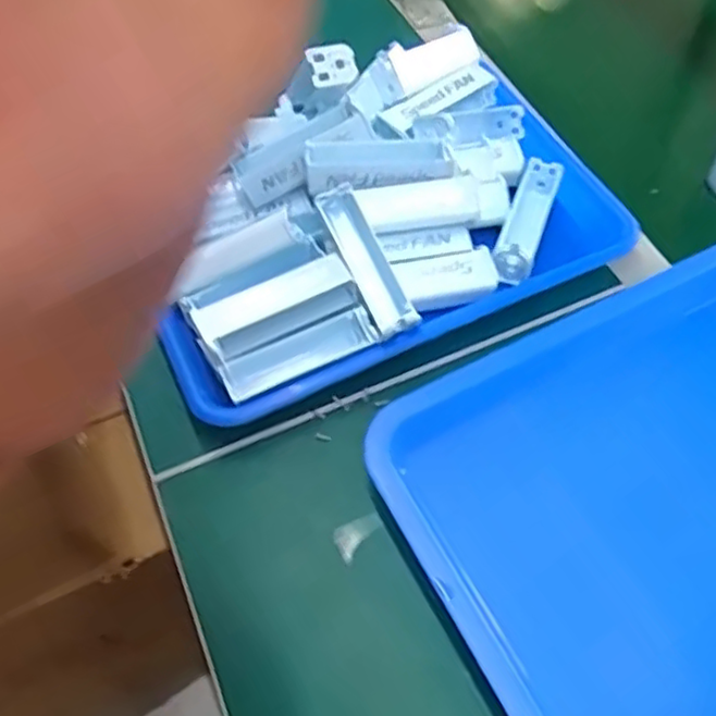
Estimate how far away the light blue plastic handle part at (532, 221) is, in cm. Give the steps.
Edges: (544, 161), (503, 283)
True size ≈ 9.3 cm
Size in the image = √((544 − 503)² + (283 − 161)²) = 129 px
Focal length ≈ 730 px
Distance from the camera = focal length × true size ÷ size in the image = 730 × 9.3 ÷ 129 = 52.6 cm
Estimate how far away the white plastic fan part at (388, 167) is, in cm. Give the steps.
Edges: (304, 171), (450, 152)
True size ≈ 10.0 cm
Size in the image = √((450 − 304)² + (171 − 152)²) = 147 px
Distance from the camera = focal length × true size ÷ size in the image = 730 × 10.0 ÷ 147 = 49.7 cm
